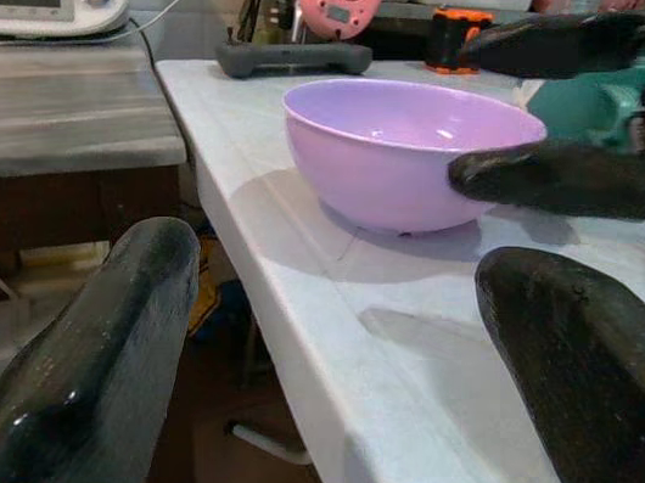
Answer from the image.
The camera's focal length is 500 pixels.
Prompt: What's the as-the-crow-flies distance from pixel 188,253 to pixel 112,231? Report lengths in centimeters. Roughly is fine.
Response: 35 cm.

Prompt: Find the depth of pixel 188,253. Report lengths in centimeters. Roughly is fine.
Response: 9 cm.

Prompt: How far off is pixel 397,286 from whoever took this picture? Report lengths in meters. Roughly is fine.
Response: 0.23 m.

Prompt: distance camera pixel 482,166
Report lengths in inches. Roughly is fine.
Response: 7 in.

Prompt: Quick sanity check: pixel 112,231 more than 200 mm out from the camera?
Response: Yes.

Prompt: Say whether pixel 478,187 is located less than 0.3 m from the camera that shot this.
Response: Yes.

